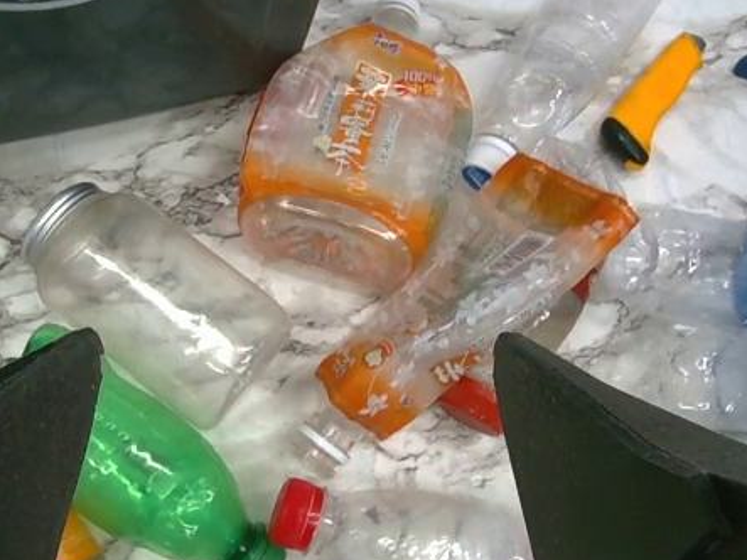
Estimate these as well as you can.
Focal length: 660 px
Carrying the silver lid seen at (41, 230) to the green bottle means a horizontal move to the right in the frame.
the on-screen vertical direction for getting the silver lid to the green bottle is down
